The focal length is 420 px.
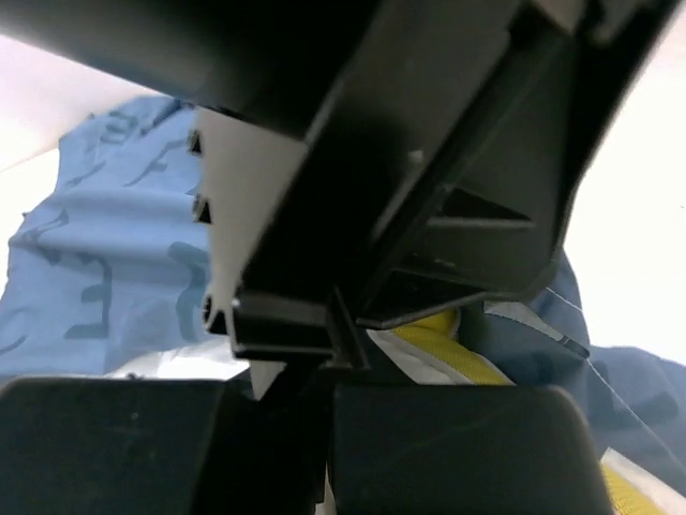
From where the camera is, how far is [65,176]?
0.540 meters

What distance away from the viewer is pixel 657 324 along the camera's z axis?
339mm

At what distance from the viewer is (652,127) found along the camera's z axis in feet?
1.283

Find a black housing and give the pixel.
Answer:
[429,160]

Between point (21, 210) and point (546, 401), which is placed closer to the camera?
point (546, 401)

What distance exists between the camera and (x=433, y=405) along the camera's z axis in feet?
0.109

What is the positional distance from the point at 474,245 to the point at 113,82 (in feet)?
2.311

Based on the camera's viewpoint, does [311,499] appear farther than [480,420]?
Yes

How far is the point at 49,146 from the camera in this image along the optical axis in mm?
616

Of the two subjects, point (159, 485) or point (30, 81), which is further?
point (30, 81)

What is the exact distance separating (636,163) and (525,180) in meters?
0.426

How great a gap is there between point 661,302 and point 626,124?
0.578ft

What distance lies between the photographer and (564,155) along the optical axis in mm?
83

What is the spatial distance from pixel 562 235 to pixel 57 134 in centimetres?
72.4

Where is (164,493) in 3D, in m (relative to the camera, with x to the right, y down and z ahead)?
(-0.013, 0.017, 0.029)

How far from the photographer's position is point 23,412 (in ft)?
0.109

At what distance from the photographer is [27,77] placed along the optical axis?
56.1 centimetres

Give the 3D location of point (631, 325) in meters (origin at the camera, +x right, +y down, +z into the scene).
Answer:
(0.228, 0.058, 0.341)
